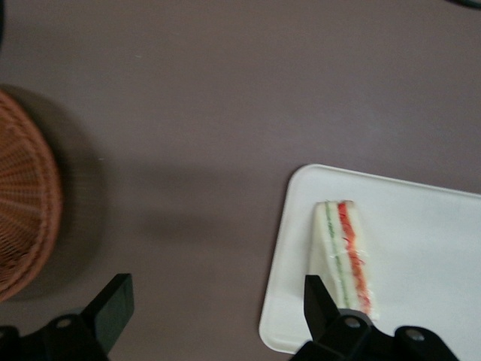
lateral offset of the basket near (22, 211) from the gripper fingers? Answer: left: 27.4 centimeters
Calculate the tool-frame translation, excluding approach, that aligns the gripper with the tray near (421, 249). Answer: right: 25.3 centimeters / down: 7.1 centimeters
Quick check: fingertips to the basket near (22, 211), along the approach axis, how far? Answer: 21.7 centimeters
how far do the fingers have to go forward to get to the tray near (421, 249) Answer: 21.5 centimeters
